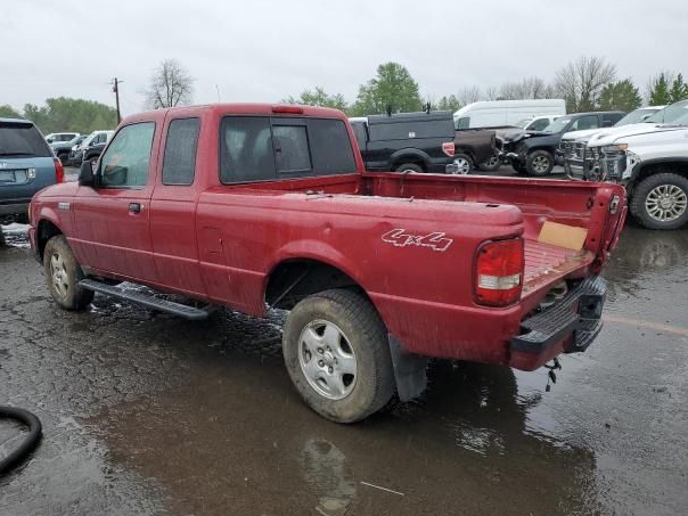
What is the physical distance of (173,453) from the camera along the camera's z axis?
10.2ft

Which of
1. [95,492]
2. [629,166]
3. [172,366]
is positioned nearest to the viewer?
[95,492]

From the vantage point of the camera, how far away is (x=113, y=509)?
2.65m

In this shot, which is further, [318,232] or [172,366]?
[172,366]

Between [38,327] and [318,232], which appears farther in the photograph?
[38,327]

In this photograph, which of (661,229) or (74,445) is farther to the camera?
(661,229)

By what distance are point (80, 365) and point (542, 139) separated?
50.3ft

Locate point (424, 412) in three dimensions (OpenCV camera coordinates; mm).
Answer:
(494, 953, 3524)

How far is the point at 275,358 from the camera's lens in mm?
4373

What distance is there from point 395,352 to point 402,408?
0.67 m

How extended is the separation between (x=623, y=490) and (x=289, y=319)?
6.44ft

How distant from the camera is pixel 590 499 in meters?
2.69

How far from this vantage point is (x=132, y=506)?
2.67 meters

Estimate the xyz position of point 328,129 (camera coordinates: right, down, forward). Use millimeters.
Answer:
(-128, -1071, 4751)

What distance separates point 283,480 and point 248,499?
21 cm

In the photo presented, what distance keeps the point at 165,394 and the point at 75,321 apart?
1965 mm

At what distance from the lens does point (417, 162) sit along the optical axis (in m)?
13.5

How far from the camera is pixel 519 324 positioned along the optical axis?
280 centimetres

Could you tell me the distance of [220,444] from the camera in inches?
125

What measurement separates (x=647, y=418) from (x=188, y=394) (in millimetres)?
2858

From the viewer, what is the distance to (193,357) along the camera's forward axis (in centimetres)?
442

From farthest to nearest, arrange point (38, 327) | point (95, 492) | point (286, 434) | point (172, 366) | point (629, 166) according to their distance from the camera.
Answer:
point (629, 166) → point (38, 327) → point (172, 366) → point (286, 434) → point (95, 492)

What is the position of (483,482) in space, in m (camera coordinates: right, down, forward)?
(0.69, 1.10, 2.83)
